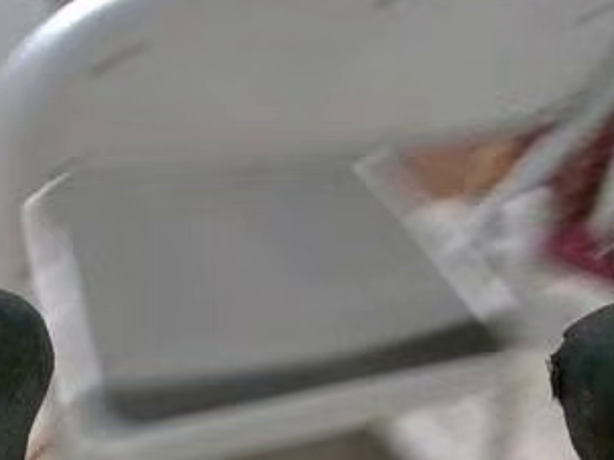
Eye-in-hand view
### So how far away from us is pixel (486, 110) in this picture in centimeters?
55.6

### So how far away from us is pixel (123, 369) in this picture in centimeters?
62.0

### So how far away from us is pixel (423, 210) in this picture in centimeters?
84.2

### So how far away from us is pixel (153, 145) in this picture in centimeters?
46.7

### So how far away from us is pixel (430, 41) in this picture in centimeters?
47.2

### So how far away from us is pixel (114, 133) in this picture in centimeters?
44.7

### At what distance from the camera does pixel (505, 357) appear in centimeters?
67.5

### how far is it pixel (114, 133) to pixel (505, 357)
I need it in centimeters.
38.3

